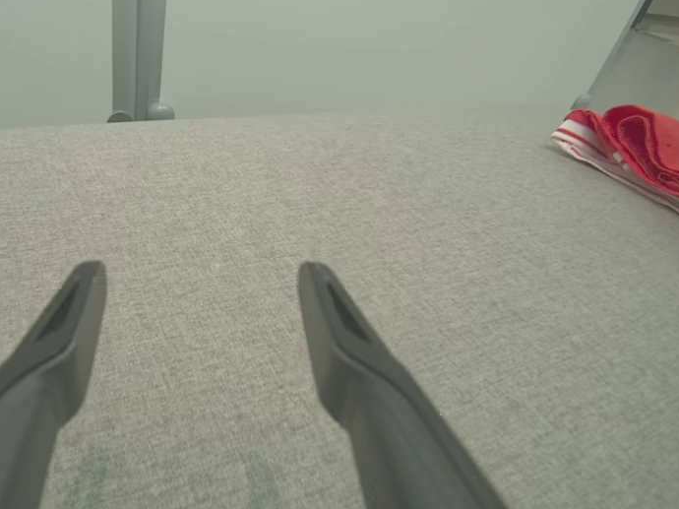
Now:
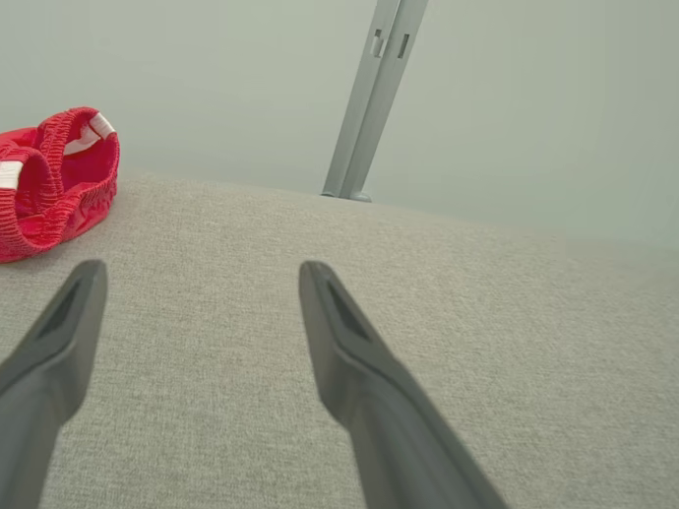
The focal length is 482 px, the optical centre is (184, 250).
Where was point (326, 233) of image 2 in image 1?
[73, 196]
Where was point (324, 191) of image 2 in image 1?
[114, 111]
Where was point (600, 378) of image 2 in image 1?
[501, 342]
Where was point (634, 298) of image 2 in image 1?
[488, 185]
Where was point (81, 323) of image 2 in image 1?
on the gripper
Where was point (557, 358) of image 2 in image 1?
[439, 328]
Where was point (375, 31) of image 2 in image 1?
out of view
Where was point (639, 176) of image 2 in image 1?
[433, 30]
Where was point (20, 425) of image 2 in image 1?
on the gripper
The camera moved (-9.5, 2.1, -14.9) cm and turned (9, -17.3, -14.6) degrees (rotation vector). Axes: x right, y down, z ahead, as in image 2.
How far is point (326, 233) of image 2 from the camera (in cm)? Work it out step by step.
In image 1: (73, 196)
Lens distortion: small
Without the rotation = (73, 196) rotated by (-9, 17.3, 14.6) degrees = (227, 265)
Parallax in x = 227 - 326 = -99 px
Pixels from centre = 227 - 184 = 43 px
Depth = (focal length * move right - pixels from centre * move ahead) / parallax = (482 * (-9.5) - 43 * (-14.9)) / (-99) = (-4579 - (-640.7)) / (-99) = -3938.3 / (-99) = 39.8 cm
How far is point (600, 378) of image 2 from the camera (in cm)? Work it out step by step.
In image 1: (501, 342)
Lens distortion: too large to triangulate
Estimated depth: about 28.3 cm
